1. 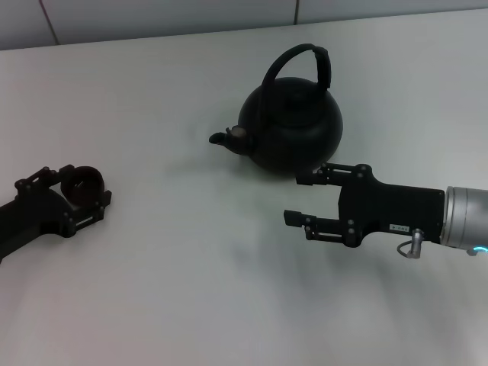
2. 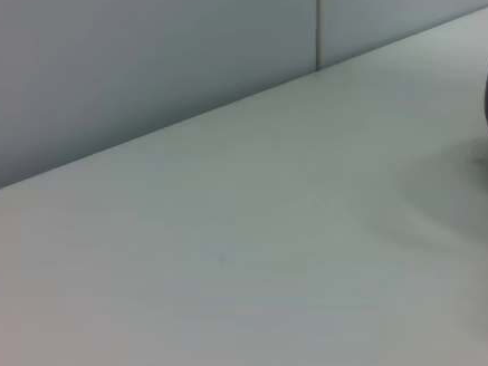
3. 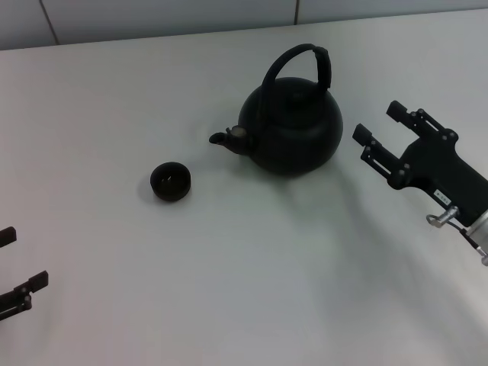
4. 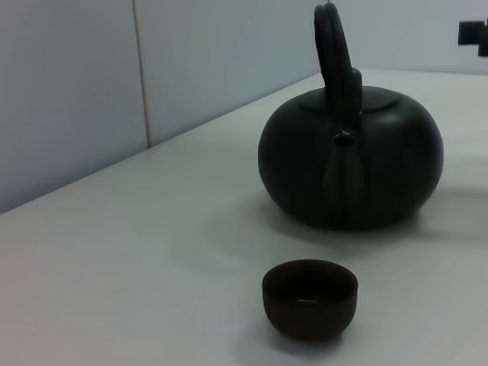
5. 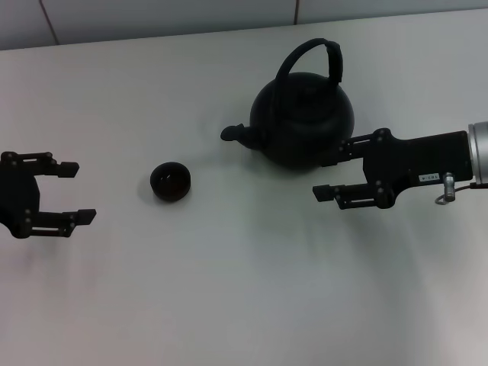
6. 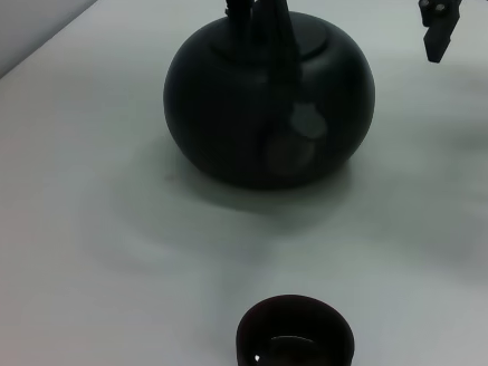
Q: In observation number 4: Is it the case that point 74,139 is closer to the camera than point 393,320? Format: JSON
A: {"result": false}
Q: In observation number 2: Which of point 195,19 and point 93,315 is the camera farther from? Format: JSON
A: {"result": "point 195,19"}
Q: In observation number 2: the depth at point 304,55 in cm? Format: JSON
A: {"result_cm": 56.1}
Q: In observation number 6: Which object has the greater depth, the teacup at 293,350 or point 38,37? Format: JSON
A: {"result": "point 38,37"}
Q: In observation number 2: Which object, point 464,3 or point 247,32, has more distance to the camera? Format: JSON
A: {"result": "point 464,3"}
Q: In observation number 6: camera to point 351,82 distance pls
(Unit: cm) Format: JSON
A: {"result_cm": 38.6}
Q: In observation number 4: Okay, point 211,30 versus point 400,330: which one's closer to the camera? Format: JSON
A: {"result": "point 400,330"}
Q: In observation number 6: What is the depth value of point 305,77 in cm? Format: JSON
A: {"result_cm": 37.0}
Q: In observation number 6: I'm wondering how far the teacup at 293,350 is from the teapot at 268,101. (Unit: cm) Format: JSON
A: {"result_cm": 12.9}
